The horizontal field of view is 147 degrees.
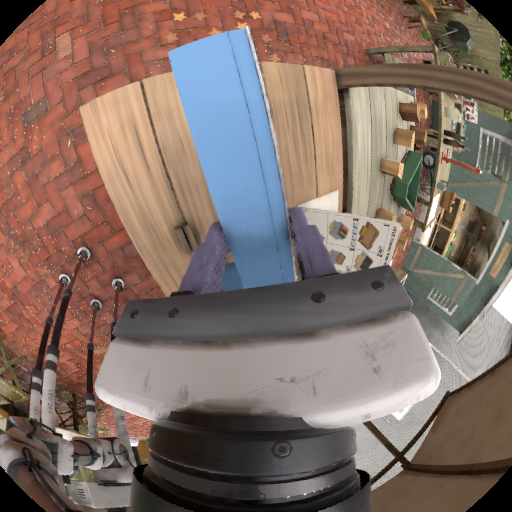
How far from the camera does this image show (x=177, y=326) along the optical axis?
0.200ft

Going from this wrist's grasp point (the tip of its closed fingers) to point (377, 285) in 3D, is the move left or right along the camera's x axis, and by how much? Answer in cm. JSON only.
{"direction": "right", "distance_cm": 3.8}

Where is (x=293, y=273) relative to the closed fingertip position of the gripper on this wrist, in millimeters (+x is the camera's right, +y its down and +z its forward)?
(31, 38, 17)

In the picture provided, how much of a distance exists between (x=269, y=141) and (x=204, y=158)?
0.04 metres

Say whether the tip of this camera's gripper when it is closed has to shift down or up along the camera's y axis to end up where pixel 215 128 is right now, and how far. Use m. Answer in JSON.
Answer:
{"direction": "up", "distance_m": 0.050}

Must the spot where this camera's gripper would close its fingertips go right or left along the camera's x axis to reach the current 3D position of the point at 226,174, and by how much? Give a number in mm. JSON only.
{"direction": "left", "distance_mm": 20}

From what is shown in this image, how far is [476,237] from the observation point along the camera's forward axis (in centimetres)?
382.5

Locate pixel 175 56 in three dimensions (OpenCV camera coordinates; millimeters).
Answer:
(-46, -114, 66)

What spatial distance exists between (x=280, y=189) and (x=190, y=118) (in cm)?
7.2

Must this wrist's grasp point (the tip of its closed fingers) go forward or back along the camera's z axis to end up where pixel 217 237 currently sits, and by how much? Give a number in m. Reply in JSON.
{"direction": "back", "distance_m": 0.021}

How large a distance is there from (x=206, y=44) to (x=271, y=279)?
0.18 meters

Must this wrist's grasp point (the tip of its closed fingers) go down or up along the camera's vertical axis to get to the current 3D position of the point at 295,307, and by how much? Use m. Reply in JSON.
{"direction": "down", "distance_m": 0.039}

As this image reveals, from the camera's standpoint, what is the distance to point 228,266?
1.625 ft

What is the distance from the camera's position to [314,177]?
21.47 inches

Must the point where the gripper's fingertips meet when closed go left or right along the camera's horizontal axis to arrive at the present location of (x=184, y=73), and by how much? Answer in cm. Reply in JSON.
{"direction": "left", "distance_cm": 4.2}

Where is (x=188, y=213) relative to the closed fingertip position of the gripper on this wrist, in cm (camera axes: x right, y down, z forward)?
(-15.3, -7.2, 27.3)

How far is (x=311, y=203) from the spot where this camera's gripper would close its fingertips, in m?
0.49

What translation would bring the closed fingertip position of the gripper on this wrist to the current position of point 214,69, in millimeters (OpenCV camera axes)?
(-24, -79, -77)

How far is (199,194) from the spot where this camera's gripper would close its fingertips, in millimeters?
313

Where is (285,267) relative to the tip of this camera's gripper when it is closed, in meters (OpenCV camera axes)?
(0.023, 0.033, 0.012)
